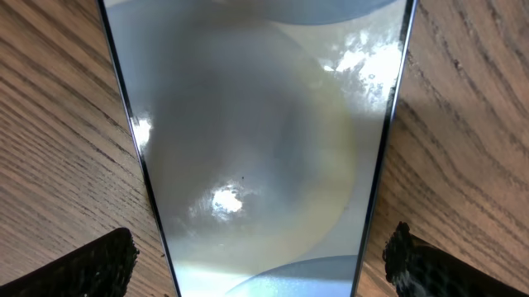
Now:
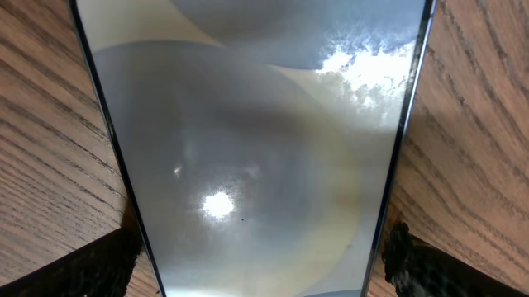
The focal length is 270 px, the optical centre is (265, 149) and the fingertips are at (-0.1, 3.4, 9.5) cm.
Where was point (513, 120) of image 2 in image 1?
[508, 84]
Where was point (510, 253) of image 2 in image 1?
[508, 226]
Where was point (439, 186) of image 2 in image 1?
[435, 153]
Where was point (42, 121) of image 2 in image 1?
[60, 80]
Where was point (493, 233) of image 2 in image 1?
[491, 203]
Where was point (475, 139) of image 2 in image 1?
[471, 103]
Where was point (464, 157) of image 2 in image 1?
[460, 122]
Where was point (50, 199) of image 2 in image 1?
[65, 157]
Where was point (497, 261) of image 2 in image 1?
[494, 233]
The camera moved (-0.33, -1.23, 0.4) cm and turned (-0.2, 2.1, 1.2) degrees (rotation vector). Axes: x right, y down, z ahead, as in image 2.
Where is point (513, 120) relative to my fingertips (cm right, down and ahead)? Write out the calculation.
Match in image 1: (508, 84)
Lens distortion: small
Without the rotation = (508, 84) rotated by (0.2, -2.1, -1.2) degrees = (489, 80)
Shift in y = 80 - 120 = -40 px
Pixels from centre = 80 - 149 = -69 px
Depth = (focal length · move down - pixels from centre · move ahead) / shift = (270 · (-1.23) - (-69) · 0.4) / (-40) = (-332.1 - (-27.6)) / (-40) = -304.5 / (-40) = 7.6 cm
Right of the camera = (x - centre x) · depth / focal length = (513 - 265) · 7.6 / 270 = 7.0 cm
Down from the camera = (y - centre y) · depth / focal length = (120 - 149) · 7.6 / 270 = -0.8 cm
From the fingertips = (right, down, depth) - fingertips = (7.0, -0.8, 7.6) - (-0.1, 3.4, 9.5) = (7.1, -4.2, -1.9) cm
If I closed now, would that point be between the fingertips? no
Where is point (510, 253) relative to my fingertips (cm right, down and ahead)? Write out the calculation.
Match in image 1: (508, 226)
Lens distortion: small
Without the rotation = (508, 226) rotated by (0.2, -2.1, -1.2) degrees = (492, 218)
Shift in y = 218 - 253 = -35 px
Pixels from centre = 218 - 149 = 69 px
Depth = (focal length · move down - pixels from centre · move ahead) / shift = (270 · (-1.23) - 69 · 0.4) / (-35) = (-332.1 - 27.6) / (-35) = -359.7 / (-35) = 10.3 cm
Right of the camera ≈ 9.5 cm
Down from the camera ≈ 4.1 cm
From the fingertips = (right, down, depth) - fingertips = (9.5, 4.1, 10.3) - (-0.1, 3.4, 9.5) = (9.6, 0.7, 0.8) cm
If I closed now, would that point be between the fingertips? no
